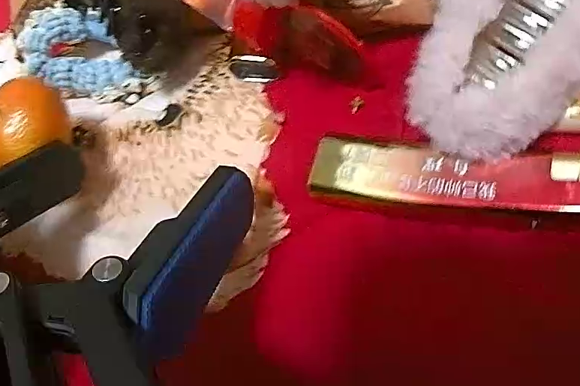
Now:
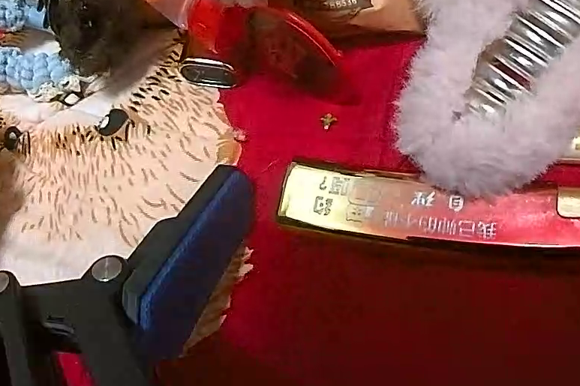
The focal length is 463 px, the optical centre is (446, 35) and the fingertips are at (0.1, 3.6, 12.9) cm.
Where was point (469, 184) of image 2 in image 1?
[469, 147]
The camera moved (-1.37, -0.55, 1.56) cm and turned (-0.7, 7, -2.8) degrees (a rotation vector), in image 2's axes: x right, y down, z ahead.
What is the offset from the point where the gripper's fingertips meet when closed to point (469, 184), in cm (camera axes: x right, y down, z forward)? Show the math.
Match in image 1: (469, 147)
Lens distortion: small
Without the rotation = (469, 147) rotated by (0.7, -7, 2.8) degrees = (407, 141)
Disparity in x = 407 − 469 = -62 px
Pixels from centre = 407 − 446 = -39 px
Depth = (focal length × move right − pixels from centre × move ahead) / disparity = (463 × (-1.37) − (-39) × 1.56) / (-62) = (-634.31 − (-60.84)) / (-62) = -573.47 / (-62) = 9.2 cm
Right of the camera = (x − centre x) × depth / focal length = (469 − 446) × 9.2 / 463 = 0.5 cm
Down from the camera = (y − centre y) × depth / focal length = (184 − 35) × 9.2 / 463 = 3.0 cm
From the fingertips = (right, down, depth) − fingertips = (0.5, 3.0, 9.2) − (0.1, 3.6, 12.9) = (0.4, -0.6, -3.7) cm
Between the fingers? maybe
